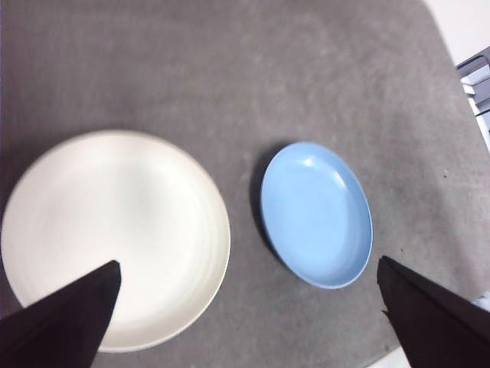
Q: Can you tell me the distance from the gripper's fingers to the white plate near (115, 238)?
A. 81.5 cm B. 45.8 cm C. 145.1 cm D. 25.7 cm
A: D
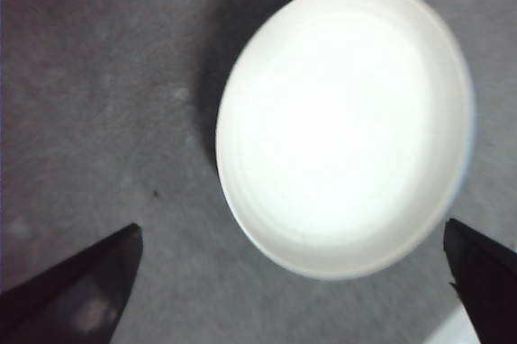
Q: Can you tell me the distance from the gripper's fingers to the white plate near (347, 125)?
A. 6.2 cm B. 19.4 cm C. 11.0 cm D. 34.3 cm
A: B
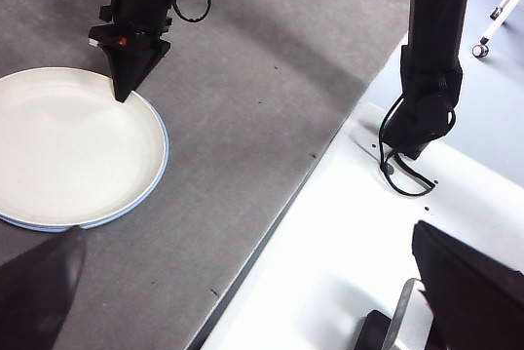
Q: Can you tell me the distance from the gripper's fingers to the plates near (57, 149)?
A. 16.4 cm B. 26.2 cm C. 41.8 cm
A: C
